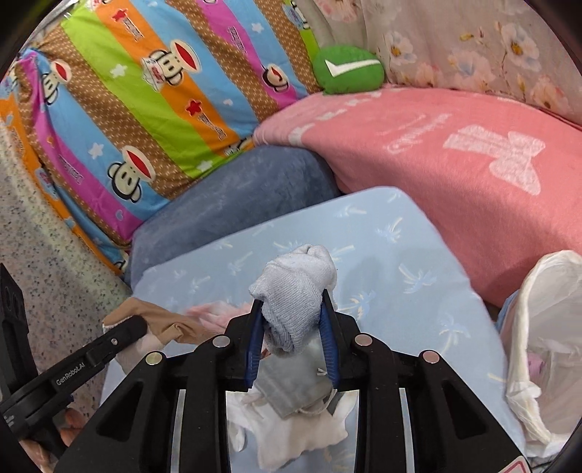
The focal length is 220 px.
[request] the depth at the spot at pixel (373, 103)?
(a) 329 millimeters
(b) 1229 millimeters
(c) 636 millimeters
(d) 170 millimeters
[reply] c
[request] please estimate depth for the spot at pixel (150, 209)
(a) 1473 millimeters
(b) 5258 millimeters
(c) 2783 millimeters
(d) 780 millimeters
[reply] d
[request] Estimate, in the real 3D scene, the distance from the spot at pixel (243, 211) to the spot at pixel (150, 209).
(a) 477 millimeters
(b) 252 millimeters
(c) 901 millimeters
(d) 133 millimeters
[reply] a
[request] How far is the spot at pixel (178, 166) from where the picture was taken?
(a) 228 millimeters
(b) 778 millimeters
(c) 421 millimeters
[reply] b
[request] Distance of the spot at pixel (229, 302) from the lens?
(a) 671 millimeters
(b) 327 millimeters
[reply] b
